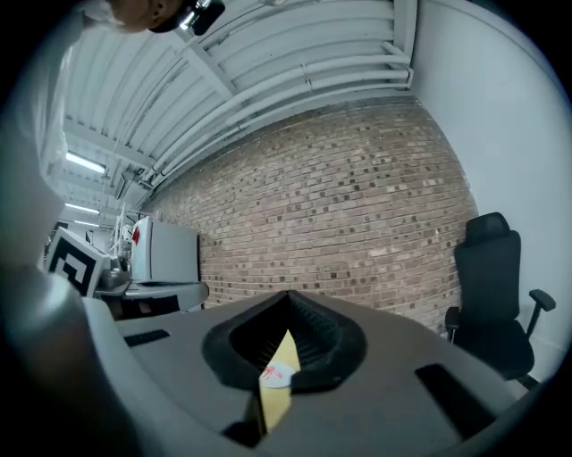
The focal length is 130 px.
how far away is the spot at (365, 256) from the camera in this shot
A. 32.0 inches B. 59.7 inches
A
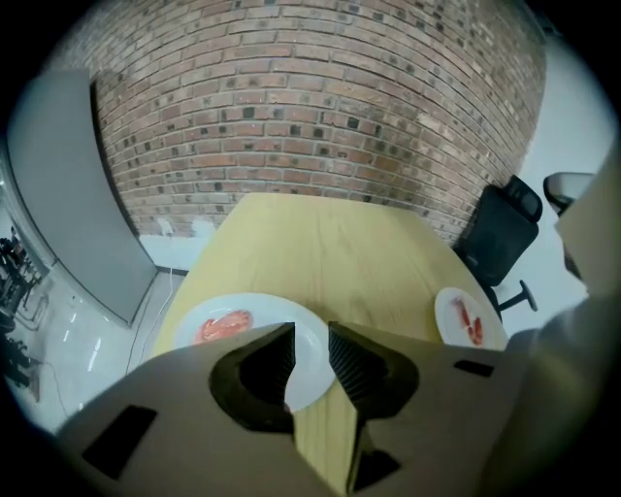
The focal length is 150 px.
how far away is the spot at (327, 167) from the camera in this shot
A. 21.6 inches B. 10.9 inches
A
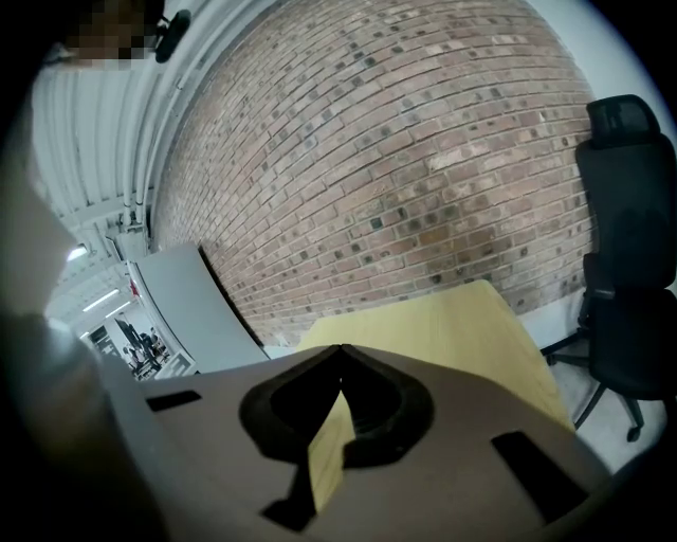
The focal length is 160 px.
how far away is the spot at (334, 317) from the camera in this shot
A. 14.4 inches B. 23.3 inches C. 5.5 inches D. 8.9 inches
B
